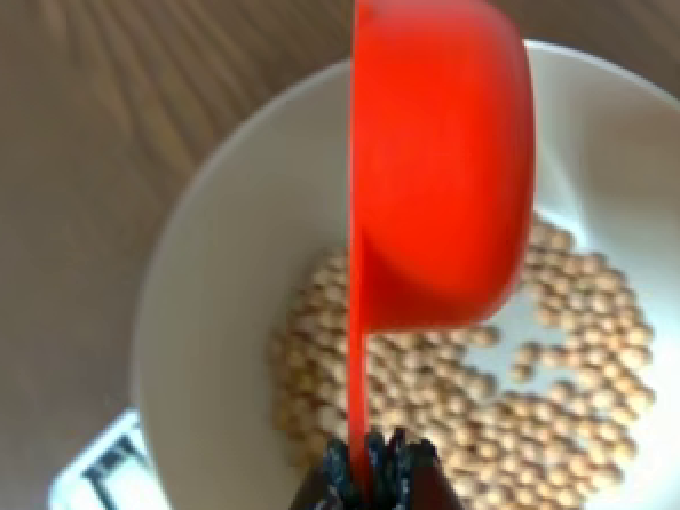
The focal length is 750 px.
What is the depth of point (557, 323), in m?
0.236
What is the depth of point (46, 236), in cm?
35.0
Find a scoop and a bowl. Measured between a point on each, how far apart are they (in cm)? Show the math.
Scoop: at (443, 83), depth ≈ 10.8 cm
Bowl: at (651, 190), depth ≈ 20.6 cm
Gap across the image ≈ 7.0 cm
Depth gap = 20.6 - 10.8 = 9.8 cm
Total distance = √(gap across the image² + depth gap²) = √(7.0² + 9.8²) = 12.0 cm
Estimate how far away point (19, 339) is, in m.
0.334
